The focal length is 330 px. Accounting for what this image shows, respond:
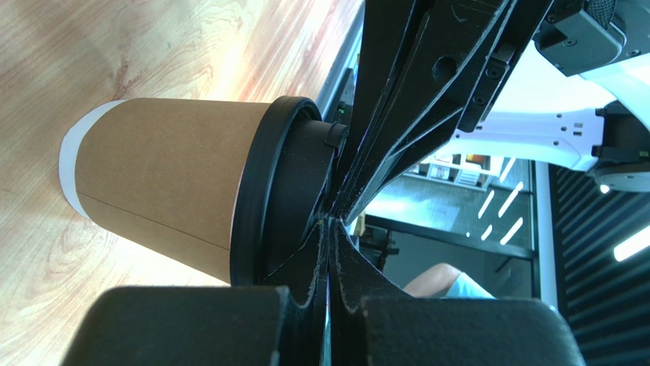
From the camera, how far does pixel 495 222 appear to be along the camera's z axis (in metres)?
4.40

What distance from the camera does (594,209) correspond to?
140.73 inches

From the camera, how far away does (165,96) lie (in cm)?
18.0

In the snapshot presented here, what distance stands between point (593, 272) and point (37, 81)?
4.48m

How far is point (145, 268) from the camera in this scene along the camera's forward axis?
19.3cm

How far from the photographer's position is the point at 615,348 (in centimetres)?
276.9

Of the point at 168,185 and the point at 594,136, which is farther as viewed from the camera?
the point at 594,136

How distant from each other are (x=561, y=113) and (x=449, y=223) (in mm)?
4372

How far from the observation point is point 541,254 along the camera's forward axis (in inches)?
158.89

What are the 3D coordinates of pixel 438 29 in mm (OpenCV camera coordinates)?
(37, -54, 113)

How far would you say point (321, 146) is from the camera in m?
0.13

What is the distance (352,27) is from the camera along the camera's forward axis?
1.716ft

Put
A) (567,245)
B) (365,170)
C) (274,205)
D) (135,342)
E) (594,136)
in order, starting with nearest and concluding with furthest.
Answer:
(135,342)
(274,205)
(365,170)
(594,136)
(567,245)

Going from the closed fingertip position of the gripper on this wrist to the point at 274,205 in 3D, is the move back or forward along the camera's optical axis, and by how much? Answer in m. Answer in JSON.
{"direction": "back", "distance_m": 0.035}

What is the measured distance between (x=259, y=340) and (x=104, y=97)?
15.9cm

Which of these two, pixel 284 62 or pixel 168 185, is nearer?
pixel 168 185

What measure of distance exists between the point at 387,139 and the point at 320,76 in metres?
0.32

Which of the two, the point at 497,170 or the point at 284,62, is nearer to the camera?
the point at 284,62

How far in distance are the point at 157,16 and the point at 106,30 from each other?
0.03 meters

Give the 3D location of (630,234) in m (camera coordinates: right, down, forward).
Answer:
(2.770, 0.447, 3.006)

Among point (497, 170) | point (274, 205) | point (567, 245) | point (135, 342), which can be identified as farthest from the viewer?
point (497, 170)

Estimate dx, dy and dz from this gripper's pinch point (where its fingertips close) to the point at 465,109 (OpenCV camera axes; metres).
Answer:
(0.070, -0.057, 0.018)

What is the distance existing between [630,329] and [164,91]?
12.372ft

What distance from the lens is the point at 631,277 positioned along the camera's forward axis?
9.201 feet

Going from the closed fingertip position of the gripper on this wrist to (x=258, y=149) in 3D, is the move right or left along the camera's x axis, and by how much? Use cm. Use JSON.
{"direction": "left", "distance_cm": 2.4}

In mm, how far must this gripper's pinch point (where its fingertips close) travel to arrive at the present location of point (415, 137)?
57

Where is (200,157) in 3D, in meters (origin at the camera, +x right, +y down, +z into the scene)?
(-0.046, -0.010, 0.117)
